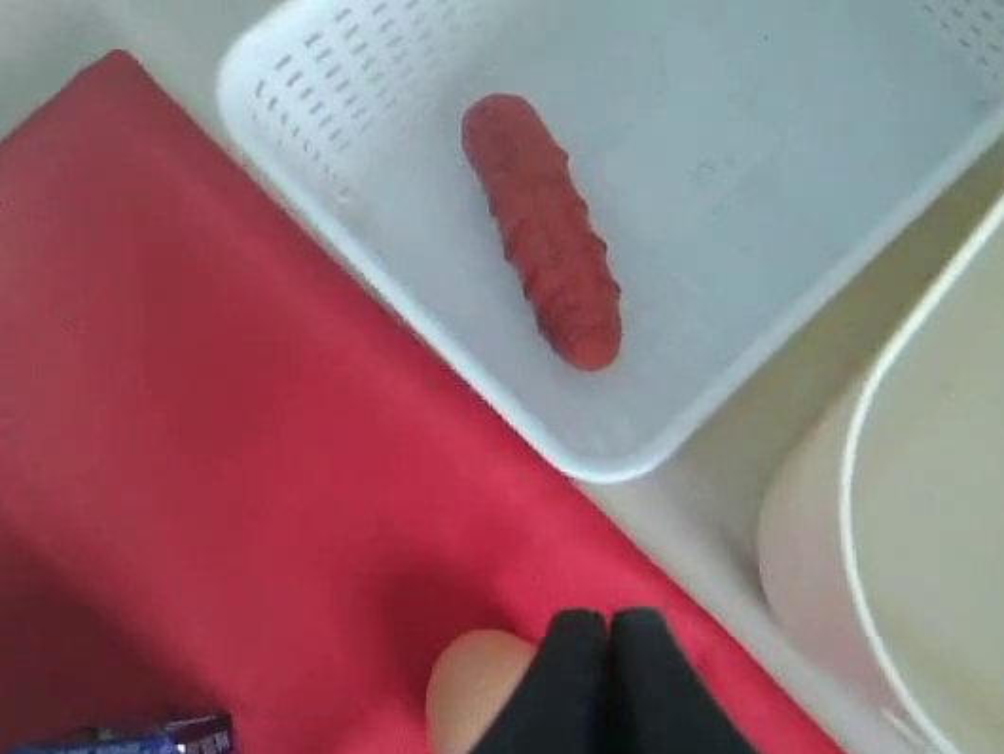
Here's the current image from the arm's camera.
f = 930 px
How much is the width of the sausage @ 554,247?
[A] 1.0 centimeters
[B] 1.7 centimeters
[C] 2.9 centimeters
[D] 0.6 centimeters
[C] 2.9 centimeters
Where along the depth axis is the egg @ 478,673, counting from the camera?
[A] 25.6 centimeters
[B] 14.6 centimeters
[A] 25.6 centimeters
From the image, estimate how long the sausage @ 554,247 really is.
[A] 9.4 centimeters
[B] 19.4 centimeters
[A] 9.4 centimeters
